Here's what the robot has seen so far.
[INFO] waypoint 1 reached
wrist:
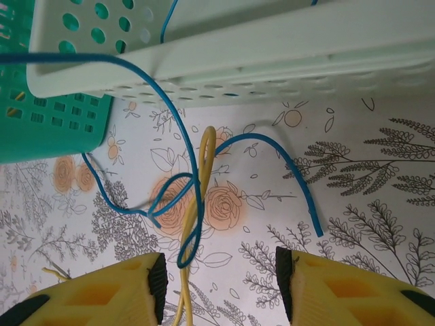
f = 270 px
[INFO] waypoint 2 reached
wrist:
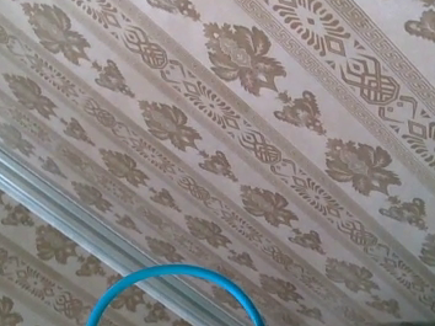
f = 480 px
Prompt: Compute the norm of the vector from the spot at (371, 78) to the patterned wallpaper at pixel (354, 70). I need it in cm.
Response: 1.3 centimeters

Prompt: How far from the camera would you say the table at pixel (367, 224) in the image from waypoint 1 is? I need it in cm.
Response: 11.6 centimeters

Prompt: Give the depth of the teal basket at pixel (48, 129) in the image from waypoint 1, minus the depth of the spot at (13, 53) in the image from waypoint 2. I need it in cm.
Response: -35.3 centimeters

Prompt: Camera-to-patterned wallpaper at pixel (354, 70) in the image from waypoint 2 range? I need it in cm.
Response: 33.3 centimeters

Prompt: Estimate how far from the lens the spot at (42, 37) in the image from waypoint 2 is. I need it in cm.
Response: 48.3 centimeters

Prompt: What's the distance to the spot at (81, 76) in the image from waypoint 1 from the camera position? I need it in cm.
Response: 10.0 centimeters

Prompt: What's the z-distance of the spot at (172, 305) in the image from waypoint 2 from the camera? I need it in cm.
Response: 81.3 centimeters

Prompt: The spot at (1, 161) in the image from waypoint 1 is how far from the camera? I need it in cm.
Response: 16.2 centimeters

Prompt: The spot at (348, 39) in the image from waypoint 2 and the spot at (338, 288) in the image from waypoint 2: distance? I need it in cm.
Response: 36.3 centimeters

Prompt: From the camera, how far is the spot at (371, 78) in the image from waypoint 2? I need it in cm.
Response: 33.0 centimeters

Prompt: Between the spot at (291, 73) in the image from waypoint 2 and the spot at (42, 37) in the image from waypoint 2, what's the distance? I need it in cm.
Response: 26.0 centimeters

